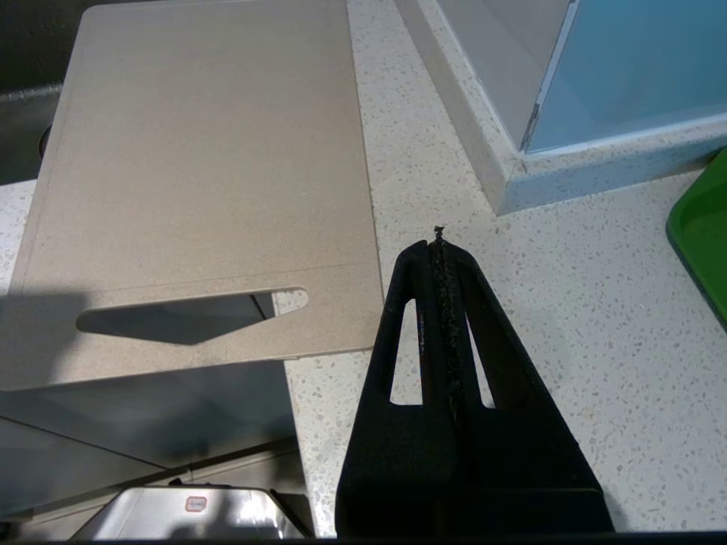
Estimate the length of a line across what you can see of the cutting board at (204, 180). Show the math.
Actual size ≈ 25.8 cm
Edge pixels: (33, 200), (365, 163)
Size in the image = √((365 - 33)² + (200 - 163)²) = 334 px
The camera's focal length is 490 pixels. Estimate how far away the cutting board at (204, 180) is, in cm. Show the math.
Distance = focal length × actual size / size in the image = 490 × 25.8 / 334 = 37.9 cm
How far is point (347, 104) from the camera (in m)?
0.417
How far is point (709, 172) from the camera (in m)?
0.356
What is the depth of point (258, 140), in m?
0.398
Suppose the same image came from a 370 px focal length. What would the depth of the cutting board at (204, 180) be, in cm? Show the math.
Distance = focal length × actual size / size in the image = 370 × 25.8 / 334 = 28.6 cm
